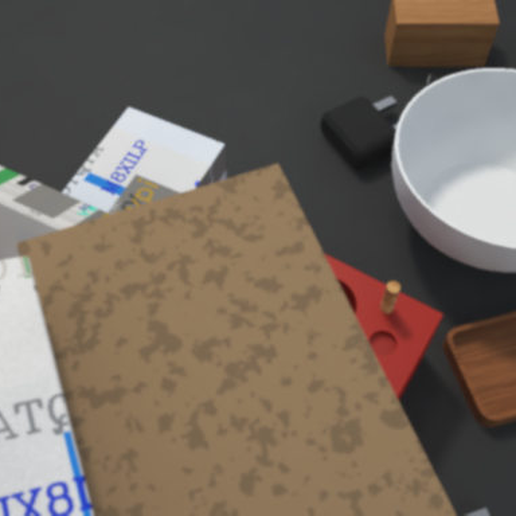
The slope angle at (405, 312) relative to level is 0 degrees.
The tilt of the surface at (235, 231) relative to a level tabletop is 0 degrees.
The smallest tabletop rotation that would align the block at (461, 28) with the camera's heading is 90 degrees.
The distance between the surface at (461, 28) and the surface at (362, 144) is 4.5 inches.
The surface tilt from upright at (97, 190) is 90 degrees.
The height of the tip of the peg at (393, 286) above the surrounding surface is 0.9 inches.
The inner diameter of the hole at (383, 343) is 0.5 inches.
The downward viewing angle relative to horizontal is 59 degrees.
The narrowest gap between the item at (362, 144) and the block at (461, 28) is 1.6 inches.
